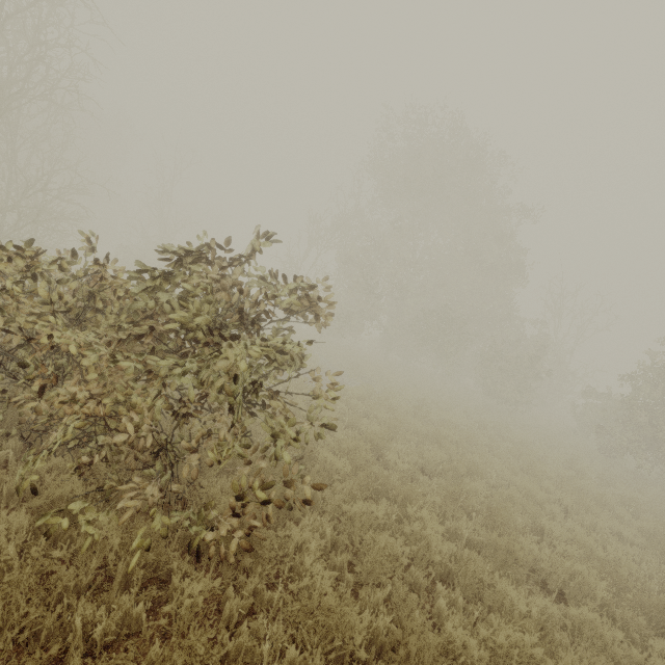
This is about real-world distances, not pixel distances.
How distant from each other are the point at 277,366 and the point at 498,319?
72.9ft

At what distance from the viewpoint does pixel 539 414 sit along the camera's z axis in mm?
25219

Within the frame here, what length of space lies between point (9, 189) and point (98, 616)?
21303mm

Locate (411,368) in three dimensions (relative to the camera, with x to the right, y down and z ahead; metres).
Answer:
(6.46, 2.91, 27.02)

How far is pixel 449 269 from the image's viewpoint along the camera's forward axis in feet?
82.6

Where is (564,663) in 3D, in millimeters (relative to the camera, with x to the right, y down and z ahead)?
(2370, 3377, 3393)

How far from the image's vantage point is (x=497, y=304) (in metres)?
23.7

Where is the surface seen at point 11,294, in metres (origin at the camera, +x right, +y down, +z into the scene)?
(-3.07, -0.36, 3.18)

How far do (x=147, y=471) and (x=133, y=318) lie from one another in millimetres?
1885

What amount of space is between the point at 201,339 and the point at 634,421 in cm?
1870

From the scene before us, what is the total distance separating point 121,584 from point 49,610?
0.58 metres

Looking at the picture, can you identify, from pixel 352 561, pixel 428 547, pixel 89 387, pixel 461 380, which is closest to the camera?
pixel 89 387

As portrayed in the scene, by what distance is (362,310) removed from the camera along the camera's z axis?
23.2 metres

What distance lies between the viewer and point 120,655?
8.04ft

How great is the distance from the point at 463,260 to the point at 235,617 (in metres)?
25.2

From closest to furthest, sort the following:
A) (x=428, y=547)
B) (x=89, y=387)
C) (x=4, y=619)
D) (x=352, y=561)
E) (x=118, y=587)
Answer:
(x=4, y=619) → (x=118, y=587) → (x=89, y=387) → (x=352, y=561) → (x=428, y=547)

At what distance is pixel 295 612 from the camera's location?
10.6 feet

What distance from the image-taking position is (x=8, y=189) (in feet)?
52.9

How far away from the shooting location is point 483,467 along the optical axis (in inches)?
364

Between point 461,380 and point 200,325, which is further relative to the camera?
point 461,380

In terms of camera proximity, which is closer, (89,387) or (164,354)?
(89,387)

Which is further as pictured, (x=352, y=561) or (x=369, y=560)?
(x=352, y=561)

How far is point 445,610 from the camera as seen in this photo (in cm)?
405
